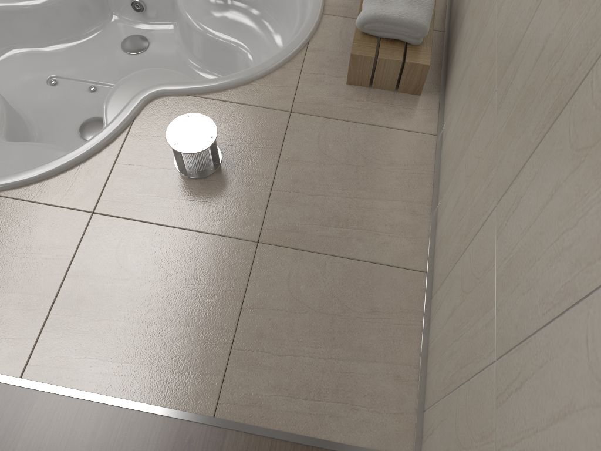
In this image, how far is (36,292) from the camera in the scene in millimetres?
1418

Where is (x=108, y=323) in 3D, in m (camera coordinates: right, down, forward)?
(-0.51, 0.26, 1.38)

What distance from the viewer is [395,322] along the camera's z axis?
140cm

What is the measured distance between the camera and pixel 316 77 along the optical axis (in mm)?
1824

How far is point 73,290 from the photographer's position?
142cm

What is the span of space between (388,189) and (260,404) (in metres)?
0.74

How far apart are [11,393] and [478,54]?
1.48m

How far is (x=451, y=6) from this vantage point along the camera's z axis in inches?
79.1

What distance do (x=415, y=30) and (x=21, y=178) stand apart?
1.30 meters

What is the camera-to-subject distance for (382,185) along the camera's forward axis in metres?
1.62

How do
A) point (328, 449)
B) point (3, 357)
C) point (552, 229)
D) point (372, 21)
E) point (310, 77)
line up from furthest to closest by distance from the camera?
1. point (310, 77)
2. point (372, 21)
3. point (3, 357)
4. point (328, 449)
5. point (552, 229)

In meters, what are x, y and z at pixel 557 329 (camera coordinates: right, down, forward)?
(0.32, 0.13, 0.65)

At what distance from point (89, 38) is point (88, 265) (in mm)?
1802

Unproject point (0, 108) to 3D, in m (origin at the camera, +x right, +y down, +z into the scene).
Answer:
(-1.29, -0.50, 2.23)

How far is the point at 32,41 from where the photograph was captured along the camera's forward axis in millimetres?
2707

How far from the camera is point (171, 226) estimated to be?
5.02ft

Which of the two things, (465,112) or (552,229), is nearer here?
(552,229)

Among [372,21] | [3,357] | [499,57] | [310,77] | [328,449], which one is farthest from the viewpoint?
[310,77]

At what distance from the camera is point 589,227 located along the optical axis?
62cm

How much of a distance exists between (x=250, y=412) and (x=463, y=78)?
1106 millimetres

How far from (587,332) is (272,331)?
0.91m

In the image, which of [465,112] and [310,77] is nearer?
[465,112]
